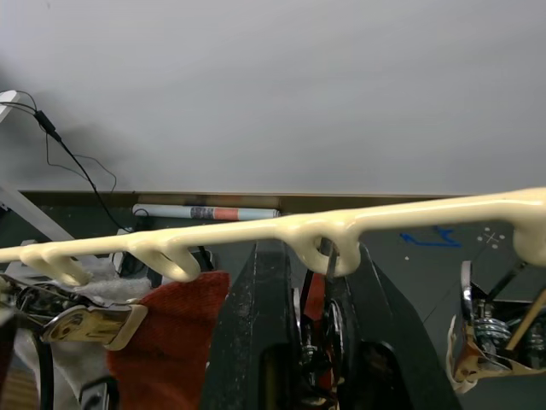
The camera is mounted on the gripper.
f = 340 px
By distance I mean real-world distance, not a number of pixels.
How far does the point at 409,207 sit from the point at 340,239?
Approximately 0.6 inches
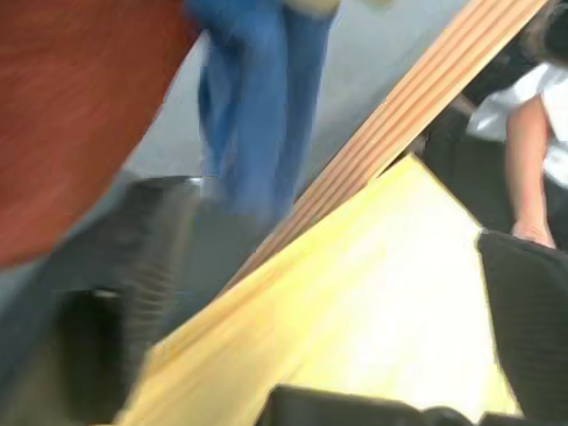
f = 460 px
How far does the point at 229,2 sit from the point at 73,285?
Approximately 3.6 inches
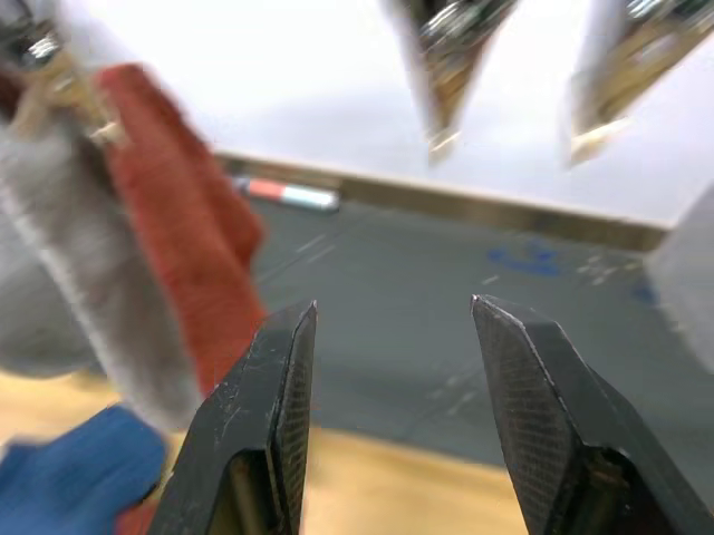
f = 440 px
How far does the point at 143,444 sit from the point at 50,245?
Approximately 6.3 inches
